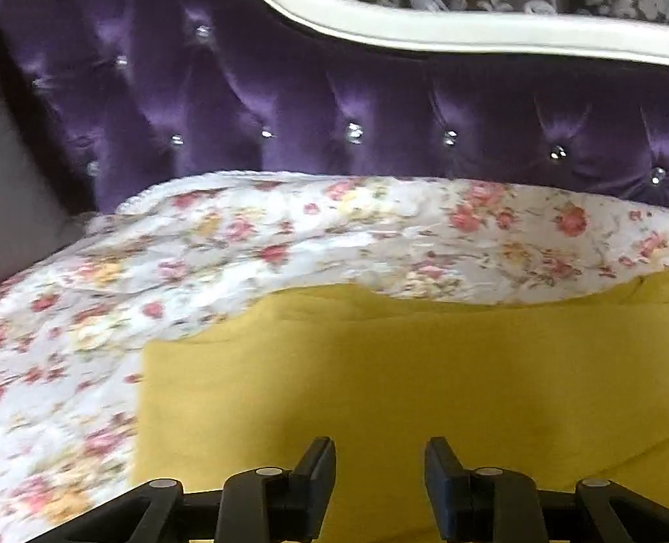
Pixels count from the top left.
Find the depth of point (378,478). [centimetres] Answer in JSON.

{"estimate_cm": 18.6}

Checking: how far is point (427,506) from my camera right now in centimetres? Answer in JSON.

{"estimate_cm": 17.3}

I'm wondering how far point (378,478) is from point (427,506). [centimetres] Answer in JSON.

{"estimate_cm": 2.4}

